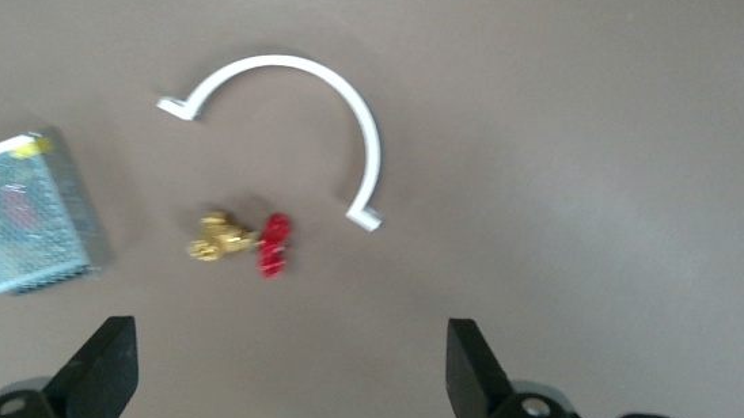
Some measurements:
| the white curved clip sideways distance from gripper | 10.0 cm to the left |
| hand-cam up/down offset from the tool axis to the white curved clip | 7.1 cm up |
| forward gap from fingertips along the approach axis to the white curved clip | 26.1 cm |
